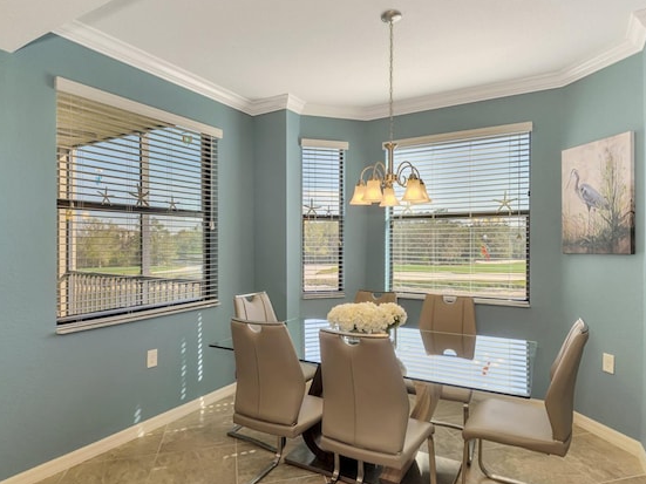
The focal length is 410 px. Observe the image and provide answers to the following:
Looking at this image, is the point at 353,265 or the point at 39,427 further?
the point at 353,265

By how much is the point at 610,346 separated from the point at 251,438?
2504 mm

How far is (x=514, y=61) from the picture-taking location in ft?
9.50

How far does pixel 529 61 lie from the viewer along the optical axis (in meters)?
2.90

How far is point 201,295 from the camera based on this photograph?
3.42 meters

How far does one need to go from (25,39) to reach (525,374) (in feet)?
9.87

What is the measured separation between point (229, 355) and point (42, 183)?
203cm

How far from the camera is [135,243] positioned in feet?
9.48

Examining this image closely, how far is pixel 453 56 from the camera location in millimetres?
2816

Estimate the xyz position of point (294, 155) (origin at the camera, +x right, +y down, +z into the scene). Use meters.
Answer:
(-0.26, -0.80, 3.81)

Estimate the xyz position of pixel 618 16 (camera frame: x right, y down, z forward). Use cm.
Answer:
(167, -127, 231)

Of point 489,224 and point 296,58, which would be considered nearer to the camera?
point 296,58

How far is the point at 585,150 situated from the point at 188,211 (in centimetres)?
299

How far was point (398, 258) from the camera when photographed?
391 cm

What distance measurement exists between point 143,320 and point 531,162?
10.4 ft

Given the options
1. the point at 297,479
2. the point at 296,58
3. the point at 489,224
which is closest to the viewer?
the point at 297,479

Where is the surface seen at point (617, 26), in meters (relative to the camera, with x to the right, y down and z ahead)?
(1.74, -1.27, 2.41)

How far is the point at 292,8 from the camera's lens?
7.34 ft

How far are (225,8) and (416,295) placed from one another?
8.81 feet

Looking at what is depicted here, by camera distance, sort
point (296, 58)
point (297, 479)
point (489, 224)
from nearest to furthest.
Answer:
1. point (297, 479)
2. point (296, 58)
3. point (489, 224)

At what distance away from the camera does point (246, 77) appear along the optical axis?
3235 mm

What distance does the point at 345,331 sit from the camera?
229 cm
